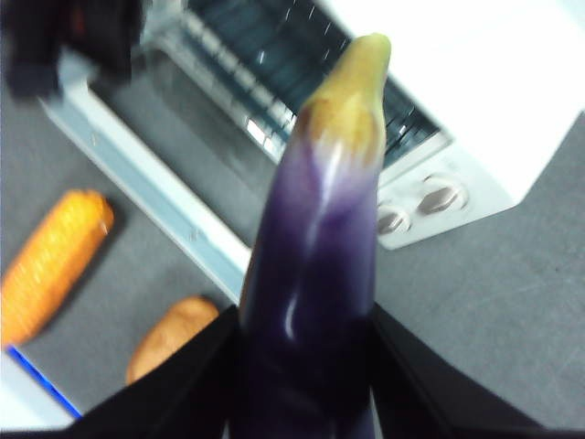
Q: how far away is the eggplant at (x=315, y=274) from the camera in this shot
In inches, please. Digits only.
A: 3.4
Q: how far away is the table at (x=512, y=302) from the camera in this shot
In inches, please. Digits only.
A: 20.6
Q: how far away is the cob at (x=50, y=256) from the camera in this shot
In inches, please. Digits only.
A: 12.8
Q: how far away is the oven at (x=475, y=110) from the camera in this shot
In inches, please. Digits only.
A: 11.6
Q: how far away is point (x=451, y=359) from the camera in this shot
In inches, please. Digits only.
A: 18.5
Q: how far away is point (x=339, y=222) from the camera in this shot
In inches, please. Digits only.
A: 3.5
